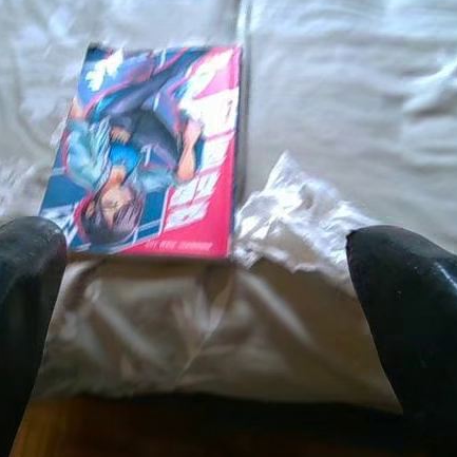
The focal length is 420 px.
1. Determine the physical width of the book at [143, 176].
Probably around 0.151 metres.
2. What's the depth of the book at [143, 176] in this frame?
Looks like 0.344 metres.
